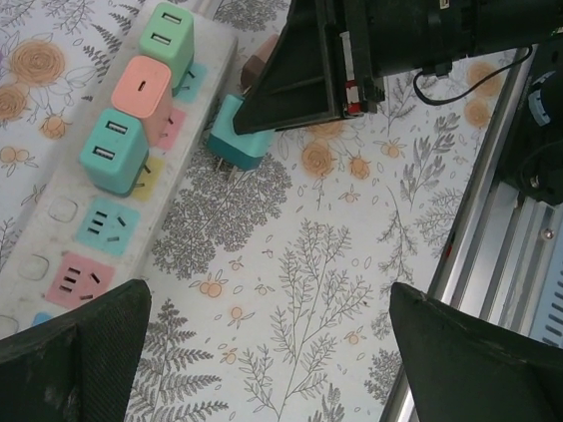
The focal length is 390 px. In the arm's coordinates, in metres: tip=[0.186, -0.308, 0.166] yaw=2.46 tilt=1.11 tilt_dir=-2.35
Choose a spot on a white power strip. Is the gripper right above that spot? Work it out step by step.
White power strip: pixel (54, 271)
Spot straight below the gripper: (233, 310)
Error right in the picture ≈ -0.121 m
Error up in the picture ≈ 0.023 m
Picture right, in the arm's axes = (cos(yaw), sin(yaw)) = (cos(2.46), sin(2.46)) = (-0.777, 0.630)
Picture up, in the arm's axes = (-sin(yaw), cos(yaw)) = (-0.630, -0.777)
Move = error right × picture right + error up × picture up = -0.121 × (-0.777, 0.630) + 0.023 × (-0.630, -0.777) = (0.080, -0.094) m
Goal = tip + move = (0.186, -0.308) + (0.080, -0.094) = (0.266, -0.402) m
Distance to move = √(0.080² + (-0.094)²) = 0.123 m
Lined up (within 0.02 m)? 0.123 ≥ 0.02, so no
